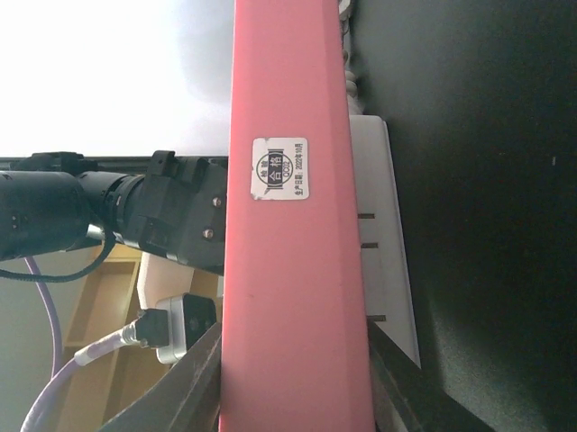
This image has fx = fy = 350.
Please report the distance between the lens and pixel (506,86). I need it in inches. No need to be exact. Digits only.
3
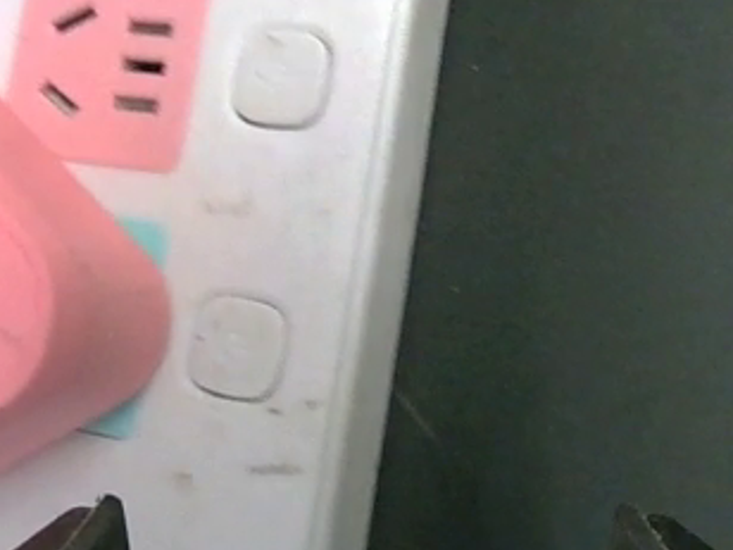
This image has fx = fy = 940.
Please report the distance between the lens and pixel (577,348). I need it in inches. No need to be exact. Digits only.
6
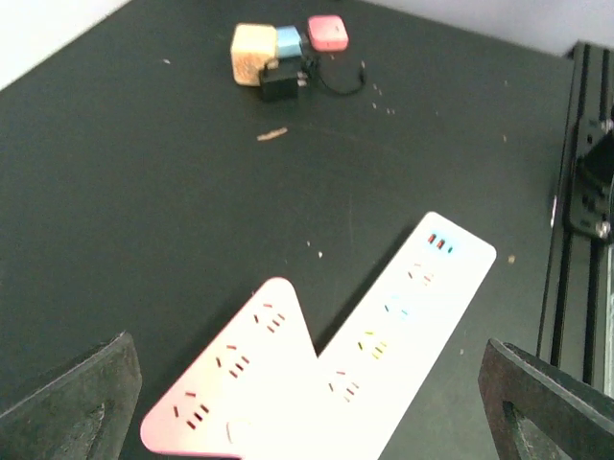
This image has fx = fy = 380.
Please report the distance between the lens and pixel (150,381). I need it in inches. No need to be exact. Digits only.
13
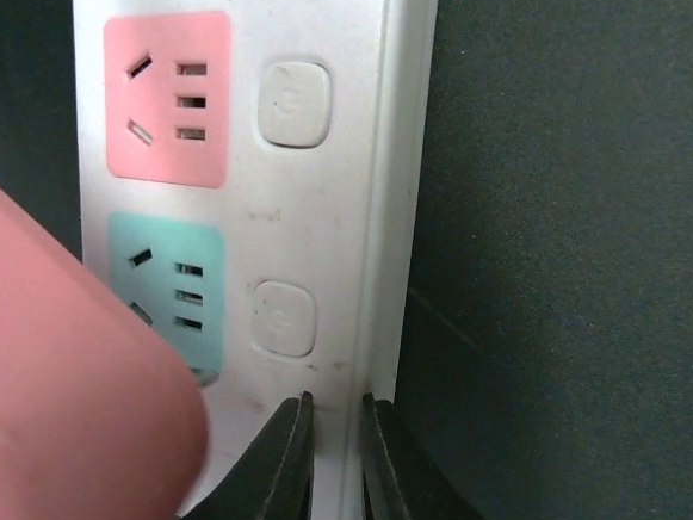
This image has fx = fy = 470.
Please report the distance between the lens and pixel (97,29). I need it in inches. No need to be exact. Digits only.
4
